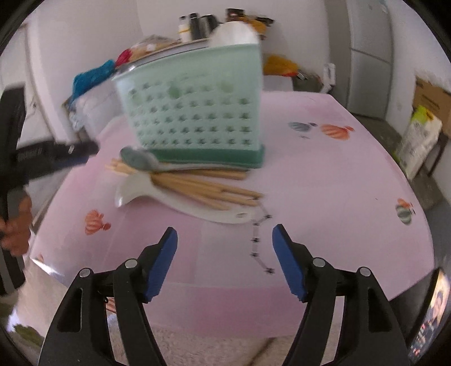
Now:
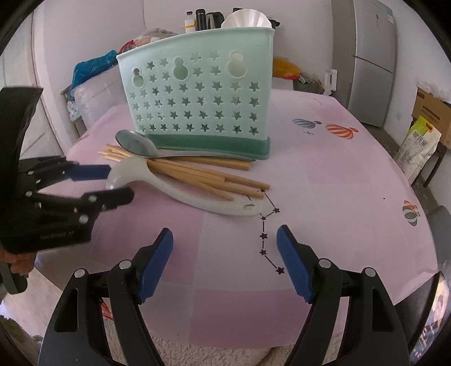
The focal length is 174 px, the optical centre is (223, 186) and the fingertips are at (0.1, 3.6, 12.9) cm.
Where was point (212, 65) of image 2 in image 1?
[204, 84]
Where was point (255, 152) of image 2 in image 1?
[249, 162]
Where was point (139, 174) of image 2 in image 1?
[144, 190]
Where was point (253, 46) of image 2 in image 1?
[241, 63]
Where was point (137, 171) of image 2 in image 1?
[142, 186]
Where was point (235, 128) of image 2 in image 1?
[229, 141]
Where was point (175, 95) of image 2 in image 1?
[172, 113]
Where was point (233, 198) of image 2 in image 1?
[228, 207]
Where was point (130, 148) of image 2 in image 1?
[133, 163]
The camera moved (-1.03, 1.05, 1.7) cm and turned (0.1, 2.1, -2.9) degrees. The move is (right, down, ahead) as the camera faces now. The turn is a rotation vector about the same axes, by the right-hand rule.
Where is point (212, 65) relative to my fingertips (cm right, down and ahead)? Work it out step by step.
Same point in image 1: (204, 84)
Lens distortion: too large to triangulate
Estimated depth ~ 13.4 cm
Right of the camera ~ -1.0 cm
Down from the camera ~ -11.3 cm
Offset = (right, down, depth) - fingertips = (-1.0, -11.3, 13.4) - (0.1, 3.6, 12.9) = (-1.1, -14.9, 0.5) cm
Between the fingers? no
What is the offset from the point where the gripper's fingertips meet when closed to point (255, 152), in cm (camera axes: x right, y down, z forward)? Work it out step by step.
Same point in image 1: (249, 162)
Lens distortion: small
Without the rotation = (249, 162) rotated by (-0.1, -2.1, 2.9) degrees = (244, 164)
Shift in y = 164 - 152 = 12 px
Pixels from centre = 164 - 186 = -22 px
Depth = (focal length * move down - pixels from centre * move ahead) / shift = (174 * 1.05 - (-22) * 1.7) / 12 = (182.7 - (-37.4)) / 12 = 220.1 / 12 = 18.3 cm
Right of the camera = (x - centre x) * depth / focal length = (255 - 223) * 18.3 / 174 = 3.4 cm
Down from the camera = (y - centre y) * depth / focal length = (152 - 186) * 18.3 / 174 = -3.6 cm
Offset = (right, down, depth) - fingertips = (3.4, -3.6, 18.3) - (0.1, 3.6, 12.9) = (3.3, -7.2, 5.4) cm
Between the fingers? no
